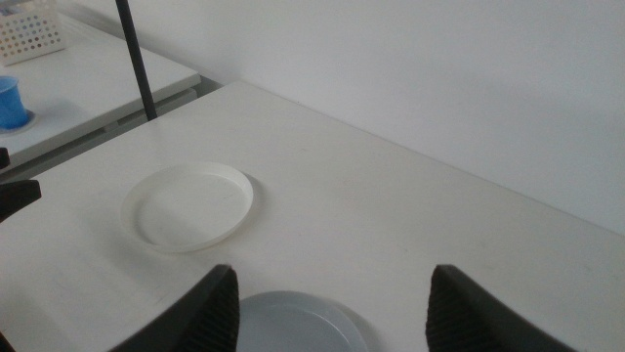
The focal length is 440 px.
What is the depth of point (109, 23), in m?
1.21
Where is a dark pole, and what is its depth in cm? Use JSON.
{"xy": [137, 59], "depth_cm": 78.3}
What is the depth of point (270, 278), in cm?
54.3
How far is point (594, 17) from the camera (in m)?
0.49
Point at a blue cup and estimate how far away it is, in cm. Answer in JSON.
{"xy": [10, 103], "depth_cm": 78.5}
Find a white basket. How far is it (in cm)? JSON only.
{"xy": [28, 35], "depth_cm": 101.8}
